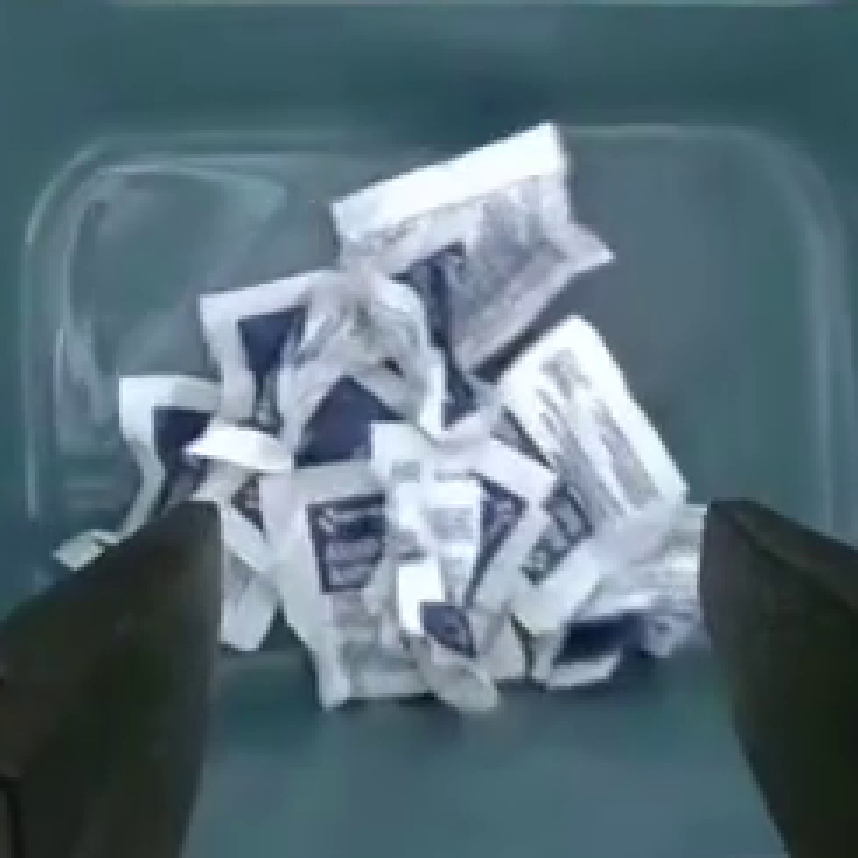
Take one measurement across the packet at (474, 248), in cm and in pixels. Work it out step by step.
Physical size ≈ 3.7 cm
Edges: (438, 167), (513, 336)
Apparent size = sqrt((513 - 438)^2 + (336 - 167)^2) = 185 px
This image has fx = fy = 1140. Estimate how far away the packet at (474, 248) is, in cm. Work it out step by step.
Distance from the camera = focal length * physical size / apparent size = 1140 * 3.7 / 185 = 22.8 cm
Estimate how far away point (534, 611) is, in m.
0.218
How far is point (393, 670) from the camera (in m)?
0.217
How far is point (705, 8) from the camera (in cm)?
20.4
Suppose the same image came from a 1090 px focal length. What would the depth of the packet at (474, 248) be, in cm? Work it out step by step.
Distance from the camera = focal length * physical size / apparent size = 1090 * 3.7 / 185 = 21.8 cm
